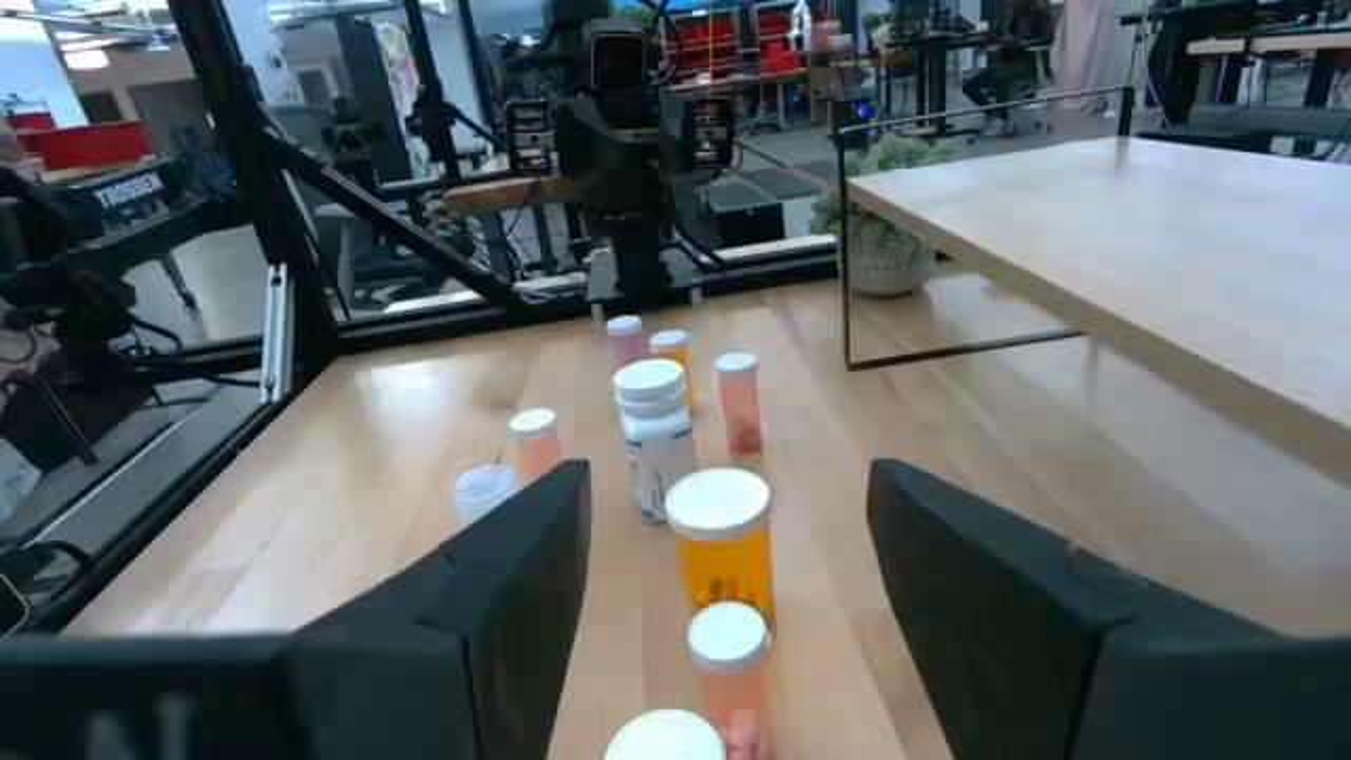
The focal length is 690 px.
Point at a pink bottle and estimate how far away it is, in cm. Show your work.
Position in the image: (739, 366)
Edge pixels: (735, 353), (742, 454)
Span in the image = √((742 - 735)² + (454 - 353)²) = 101 px
Actual span ≈ 6.7 cm
Depth = focal length × actual span / span in the image = 690 × 6.7 / 101 = 45.8 cm
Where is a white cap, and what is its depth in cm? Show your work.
Position in the image: (714, 497)
Edge pixels: (665, 509), (768, 500)
Span in the image = √((768 - 665)² + (509 - 500)²) = 103 px
Actual span ≈ 4.3 cm
Depth = focal length × actual span / span in the image = 690 × 4.3 / 103 = 28.8 cm
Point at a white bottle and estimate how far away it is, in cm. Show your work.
Position in the image: (649, 381)
Edge pixels: (628, 445), (691, 434)
Span in the image = √((691 - 628)² + (445 - 434)²) = 64 px
Actual span ≈ 3.4 cm
Depth = focal length × actual span / span in the image = 690 × 3.4 / 64 = 36.7 cm
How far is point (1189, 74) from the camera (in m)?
3.132
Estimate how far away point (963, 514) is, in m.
0.086
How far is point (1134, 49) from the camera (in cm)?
328.0
